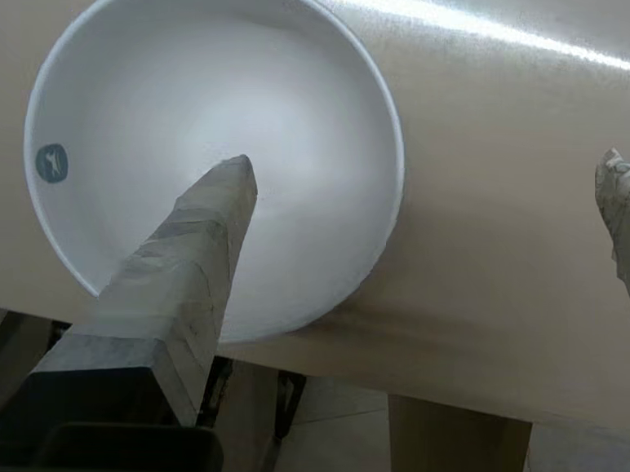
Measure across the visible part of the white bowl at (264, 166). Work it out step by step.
Actual size: about 11.5 cm
Edges: (35, 84), (396, 214)
Size in pixels = sqrt((396 - 35)^2 + (214 - 84)^2) = 384 px
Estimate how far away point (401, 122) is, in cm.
22.0
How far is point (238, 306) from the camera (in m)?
0.19
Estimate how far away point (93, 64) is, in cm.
16.6
